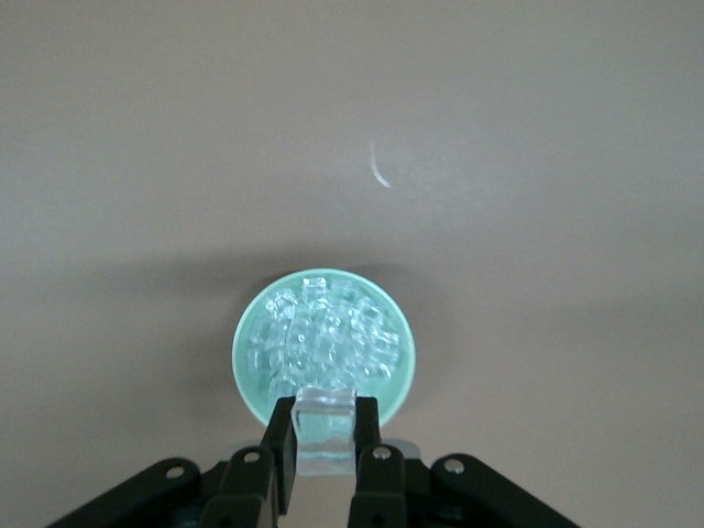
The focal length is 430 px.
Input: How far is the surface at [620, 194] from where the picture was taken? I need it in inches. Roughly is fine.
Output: 14
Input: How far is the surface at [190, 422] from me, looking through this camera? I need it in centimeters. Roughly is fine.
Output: 36
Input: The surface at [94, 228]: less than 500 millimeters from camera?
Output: Yes.
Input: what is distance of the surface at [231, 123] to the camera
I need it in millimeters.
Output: 339
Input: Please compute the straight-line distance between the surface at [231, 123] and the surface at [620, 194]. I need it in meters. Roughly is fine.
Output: 0.33
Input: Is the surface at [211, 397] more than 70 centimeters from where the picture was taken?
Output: No.
